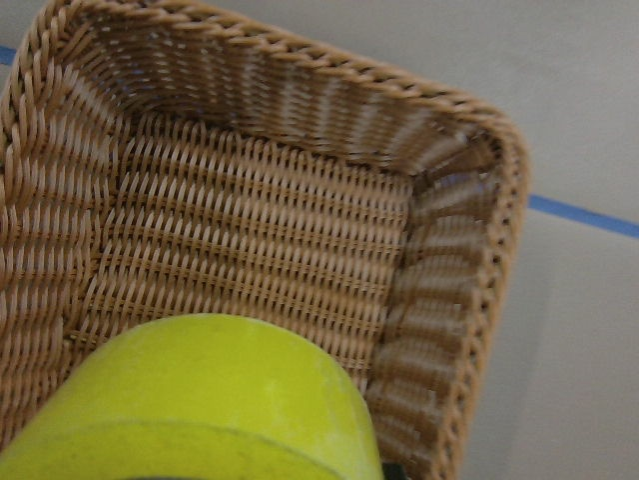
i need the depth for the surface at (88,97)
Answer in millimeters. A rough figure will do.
231
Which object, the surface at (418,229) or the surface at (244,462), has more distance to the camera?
surface at (418,229)
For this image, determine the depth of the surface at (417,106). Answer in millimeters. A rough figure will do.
230
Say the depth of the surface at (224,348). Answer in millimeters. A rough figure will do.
116
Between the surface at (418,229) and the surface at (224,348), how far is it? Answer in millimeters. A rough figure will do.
183
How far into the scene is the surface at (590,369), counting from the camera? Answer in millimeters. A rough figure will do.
311
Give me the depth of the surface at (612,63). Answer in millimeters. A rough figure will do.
313
